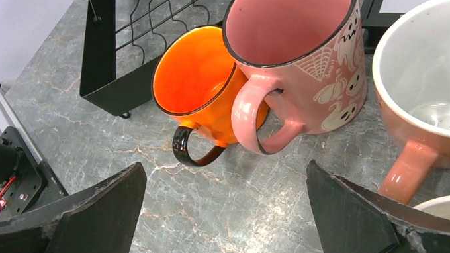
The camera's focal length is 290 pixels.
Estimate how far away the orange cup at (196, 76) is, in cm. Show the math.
True size ≈ 11.5 cm
Opposite edges: (181, 36), (223, 150)
Apparent size = √((223 − 181)² + (150 − 36)²) = 121 px
Depth = focal length × true size / apparent size = 290 × 11.5 / 121 = 27.6 cm
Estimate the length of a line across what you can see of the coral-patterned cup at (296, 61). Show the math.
True size ≈ 8.4 cm
Opposite edges: (240, 67), (363, 55)
Apparent size = √((363 − 240)² + (67 − 55)²) = 124 px
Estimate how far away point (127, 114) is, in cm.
39.2
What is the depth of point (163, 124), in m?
0.358
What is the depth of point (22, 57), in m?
0.672
